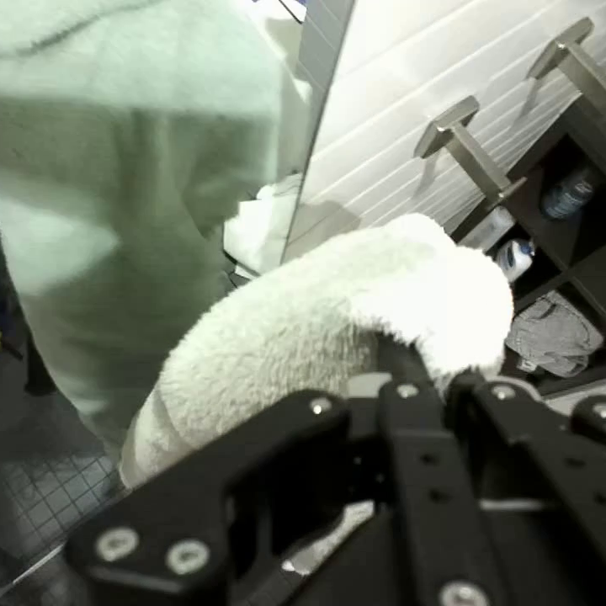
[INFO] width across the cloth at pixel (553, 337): 0.2 m
